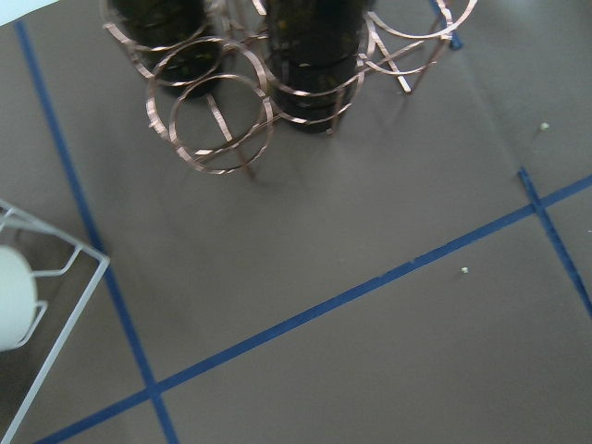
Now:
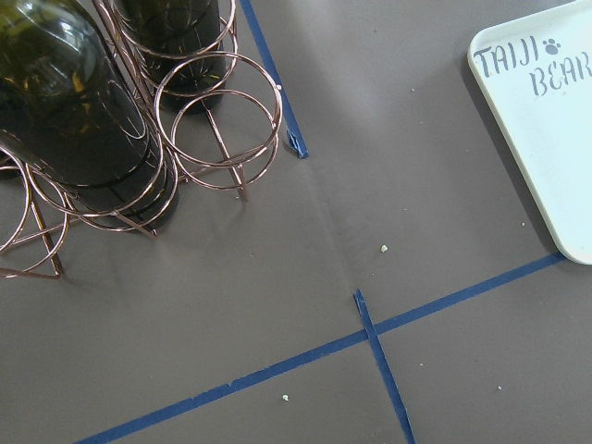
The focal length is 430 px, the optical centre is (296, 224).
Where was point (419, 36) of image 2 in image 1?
out of view
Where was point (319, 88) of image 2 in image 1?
hidden
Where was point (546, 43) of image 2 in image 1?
out of view
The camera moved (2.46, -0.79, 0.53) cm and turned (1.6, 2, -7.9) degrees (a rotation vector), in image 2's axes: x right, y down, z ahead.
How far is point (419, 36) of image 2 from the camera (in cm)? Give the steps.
In image 1: out of view, so can't triangulate
Depth ≈ 45.9 cm
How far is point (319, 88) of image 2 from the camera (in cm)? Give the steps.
In image 1: hidden, so can't triangulate
Depth ≈ 43.5 cm
